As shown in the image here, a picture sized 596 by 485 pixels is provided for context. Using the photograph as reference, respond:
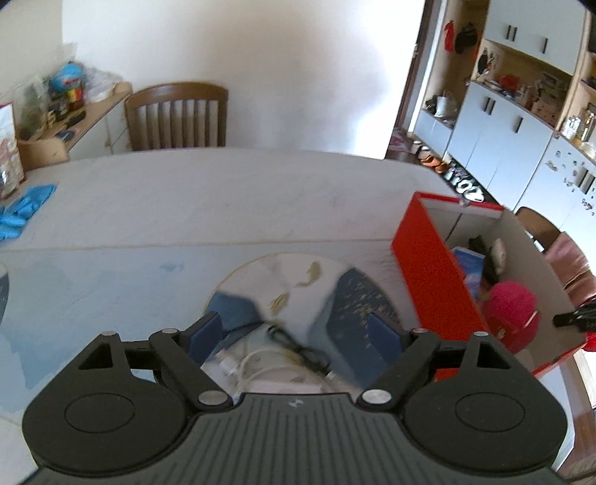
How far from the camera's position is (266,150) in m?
0.60

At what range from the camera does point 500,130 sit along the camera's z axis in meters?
1.64

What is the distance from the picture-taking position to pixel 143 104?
35.69 inches

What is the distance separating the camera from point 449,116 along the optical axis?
7.629 ft

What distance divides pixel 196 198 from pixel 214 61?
86.6 centimetres

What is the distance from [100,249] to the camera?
0.35m

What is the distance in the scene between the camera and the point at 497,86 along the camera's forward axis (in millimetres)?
1677

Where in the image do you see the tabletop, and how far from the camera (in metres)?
(224, 194), 0.473 metres

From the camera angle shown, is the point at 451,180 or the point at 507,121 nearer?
the point at 507,121

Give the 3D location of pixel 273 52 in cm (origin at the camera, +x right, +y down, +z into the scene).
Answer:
(-9.2, -82.4, 96.4)

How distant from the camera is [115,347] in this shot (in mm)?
76

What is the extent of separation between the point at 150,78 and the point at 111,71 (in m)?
0.20

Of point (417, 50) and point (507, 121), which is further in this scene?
point (417, 50)

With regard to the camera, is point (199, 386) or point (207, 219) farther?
point (207, 219)

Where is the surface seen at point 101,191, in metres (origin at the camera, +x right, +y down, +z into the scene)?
(-0.383, -0.112, 0.445)

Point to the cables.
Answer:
(283, 354)

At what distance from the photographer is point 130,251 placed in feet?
1.18

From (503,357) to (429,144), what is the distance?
3094 mm

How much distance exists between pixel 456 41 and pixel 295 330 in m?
3.23
